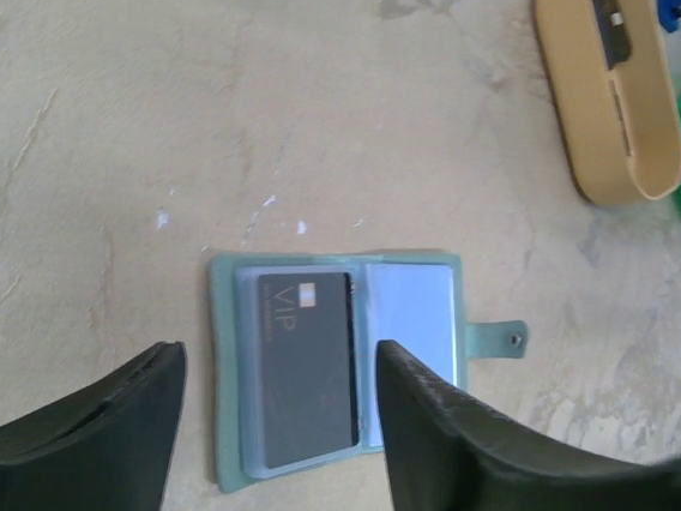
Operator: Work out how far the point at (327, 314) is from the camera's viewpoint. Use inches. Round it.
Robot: About 10 inches.
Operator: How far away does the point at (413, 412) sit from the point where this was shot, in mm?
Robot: About 99 millimetres.
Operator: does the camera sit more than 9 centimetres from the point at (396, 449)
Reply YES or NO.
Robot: YES.
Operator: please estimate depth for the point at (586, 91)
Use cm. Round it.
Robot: About 38 centimetres.
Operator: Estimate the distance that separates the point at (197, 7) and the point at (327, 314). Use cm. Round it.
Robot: About 16 centimetres.
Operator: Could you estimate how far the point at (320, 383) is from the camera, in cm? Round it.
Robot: About 24 centimetres.
